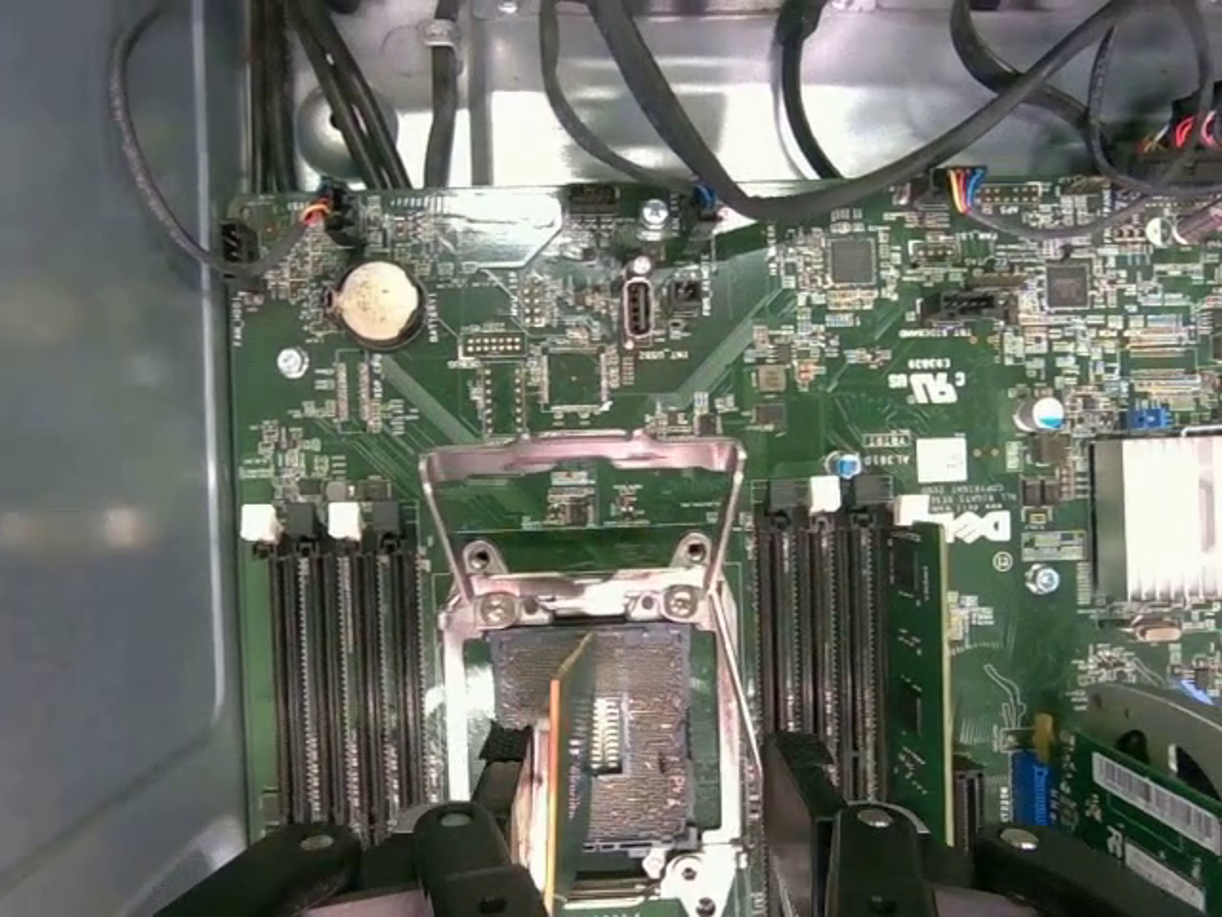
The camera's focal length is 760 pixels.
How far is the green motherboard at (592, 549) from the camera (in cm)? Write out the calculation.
Real size ≈ 22.3 cm
Edges: (243, 549), (1093, 549)
Apparent size = 1093 − 243 = 850 px
Distance = focal length × real size / apparent size = 760 × 22.3 / 850 = 19.9 cm
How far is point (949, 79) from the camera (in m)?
0.216
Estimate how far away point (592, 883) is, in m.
0.197
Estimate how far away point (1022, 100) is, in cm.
18.7
